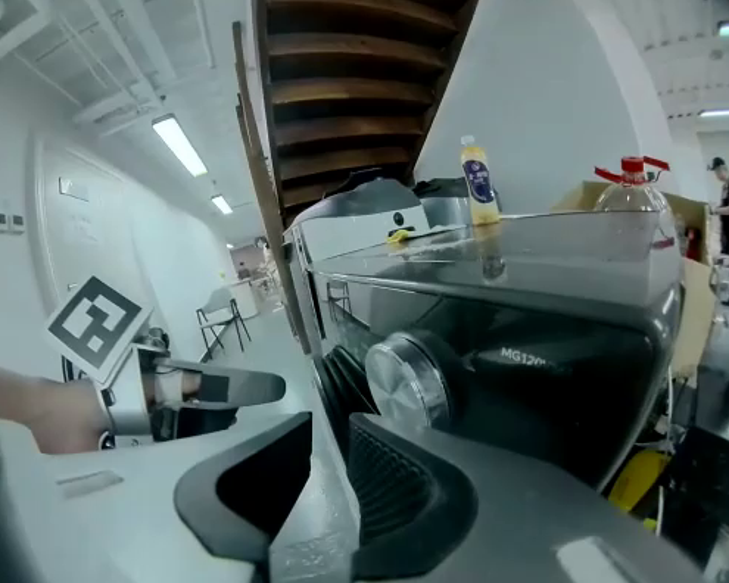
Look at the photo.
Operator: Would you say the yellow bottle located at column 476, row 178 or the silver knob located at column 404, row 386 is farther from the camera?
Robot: The yellow bottle.
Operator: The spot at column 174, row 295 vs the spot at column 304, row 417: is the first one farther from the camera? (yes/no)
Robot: Yes.
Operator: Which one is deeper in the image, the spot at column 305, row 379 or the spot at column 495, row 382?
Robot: The spot at column 305, row 379.
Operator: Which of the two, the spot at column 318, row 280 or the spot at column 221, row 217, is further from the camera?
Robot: The spot at column 221, row 217.
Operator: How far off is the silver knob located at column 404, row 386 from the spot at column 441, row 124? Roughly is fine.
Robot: 1803 mm.
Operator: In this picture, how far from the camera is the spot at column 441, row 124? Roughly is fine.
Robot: 1345 mm.
